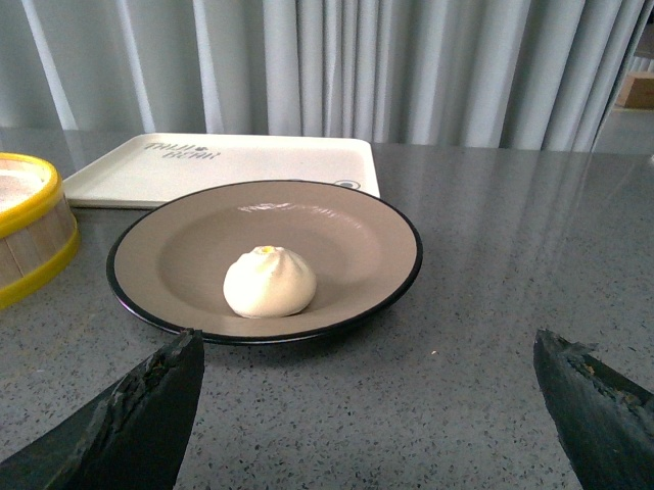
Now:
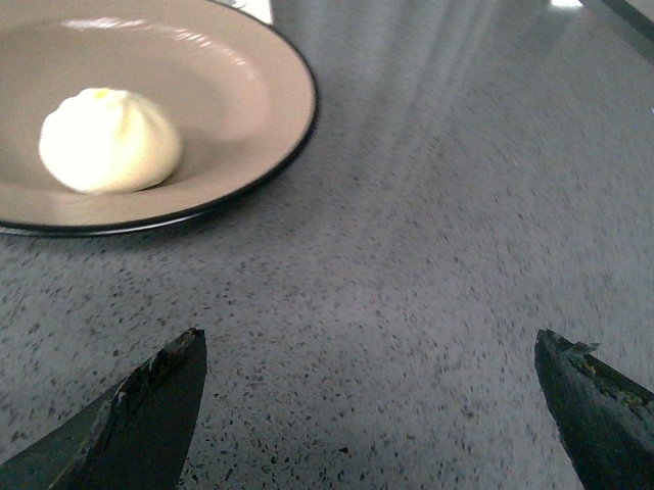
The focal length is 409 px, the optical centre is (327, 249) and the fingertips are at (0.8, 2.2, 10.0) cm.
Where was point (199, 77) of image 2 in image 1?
[327, 238]
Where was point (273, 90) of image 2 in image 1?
[383, 243]
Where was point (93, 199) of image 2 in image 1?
[254, 321]
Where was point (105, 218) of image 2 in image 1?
[262, 332]
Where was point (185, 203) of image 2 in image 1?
[319, 323]
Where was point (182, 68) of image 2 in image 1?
[315, 233]
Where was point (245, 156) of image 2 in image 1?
[364, 291]
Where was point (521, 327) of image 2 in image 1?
out of view
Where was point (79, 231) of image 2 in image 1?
[239, 340]
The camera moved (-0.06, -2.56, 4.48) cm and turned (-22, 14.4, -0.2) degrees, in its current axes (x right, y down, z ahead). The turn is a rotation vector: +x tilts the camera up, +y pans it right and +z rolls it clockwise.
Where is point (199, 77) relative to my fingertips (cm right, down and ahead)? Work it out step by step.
Same point in image 1: (327, 238)
Lens distortion: small
Corrected for the turn = (327, 238) rotated by (22, -14.4, 0.2) degrees = (216, 66)
Disparity in x = 216 - 199 = 17 px
Pixels from centre = 216 - 327 = -111 px
Depth = (focal length · move right - pixels from centre · move ahead) / disparity = (409 · (-0.06) - (-111) · 4.48) / 17 = (-24.54 - (-497.28)) / 17 = 472.74 / 17 = 27.8 cm
Right of the camera ≈ -8.8 cm
Down from the camera ≈ -11.9 cm
Offset = (right, down, depth) - fingertips = (-8.8, -11.9, 27.8) - (0.8, 2.2, 10.0) = (-9.6, -14.1, 17.8) cm
Would closing now pinch that exact spot? no
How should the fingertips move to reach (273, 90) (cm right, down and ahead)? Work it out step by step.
Same point in image 1: (383, 243)
Lens distortion: small, but the parallax is too slight for a reliable depth
Depth by eye ≈ 24.9 cm
Right of the camera = (x - centre x) · depth / focal length = (273 - 327) · 24.9 / 409 = -3.3 cm
Down from the camera = (y - centre y) · depth / focal length = (90 - 249) · 24.9 / 409 = -9.7 cm
Offset = (right, down, depth) - fingertips = (-3.3, -9.7, 24.9) - (0.8, 2.2, 10.0) = (-4.1, -11.9, 14.9) cm
Would closing now pinch that exact spot? no
